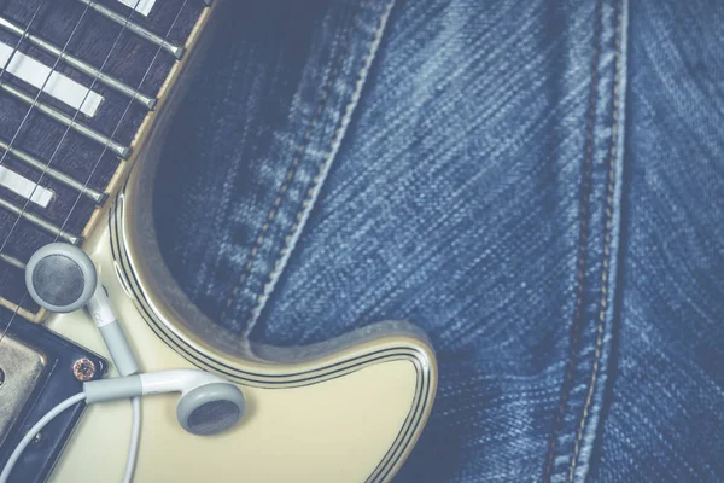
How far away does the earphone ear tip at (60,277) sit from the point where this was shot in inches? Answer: 10.5 inches
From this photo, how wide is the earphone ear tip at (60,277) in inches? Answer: 0.6 inches
